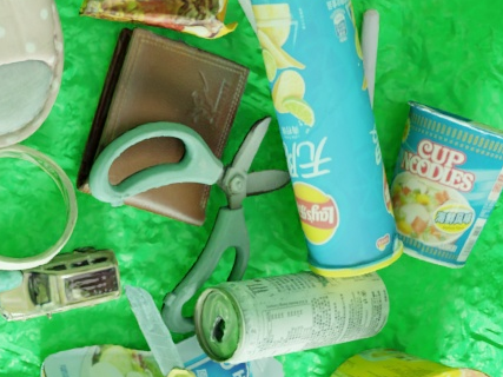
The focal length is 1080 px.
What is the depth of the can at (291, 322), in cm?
79.8
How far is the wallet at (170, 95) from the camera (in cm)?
76.4
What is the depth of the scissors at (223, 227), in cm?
76.8
